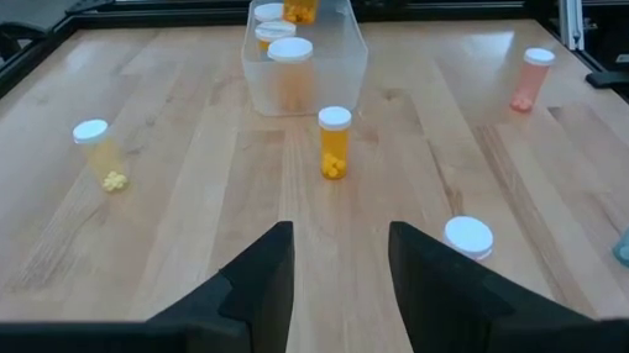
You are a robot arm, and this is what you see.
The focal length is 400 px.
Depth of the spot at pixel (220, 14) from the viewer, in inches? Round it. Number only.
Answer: 24
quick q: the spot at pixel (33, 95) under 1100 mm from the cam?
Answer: Yes.
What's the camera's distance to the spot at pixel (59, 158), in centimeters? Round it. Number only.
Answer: 38
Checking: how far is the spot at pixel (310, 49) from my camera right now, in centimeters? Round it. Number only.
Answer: 39
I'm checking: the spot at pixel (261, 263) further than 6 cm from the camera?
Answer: Yes.
